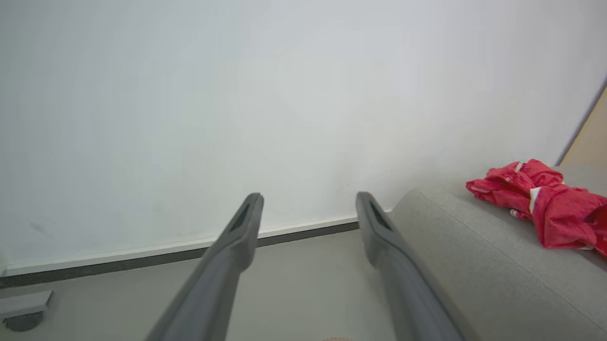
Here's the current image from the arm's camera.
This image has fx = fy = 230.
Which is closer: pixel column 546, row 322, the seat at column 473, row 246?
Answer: Pixel column 546, row 322
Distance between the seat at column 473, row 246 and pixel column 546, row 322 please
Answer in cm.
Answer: 15.3 centimeters
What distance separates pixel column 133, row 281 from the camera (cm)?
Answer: 61.6 centimeters
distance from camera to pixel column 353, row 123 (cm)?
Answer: 68.5 centimeters
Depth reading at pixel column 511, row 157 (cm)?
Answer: 107.9 centimeters
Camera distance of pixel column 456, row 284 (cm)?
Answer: 46.1 centimeters
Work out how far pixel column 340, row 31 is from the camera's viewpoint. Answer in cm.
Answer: 54.7 centimeters
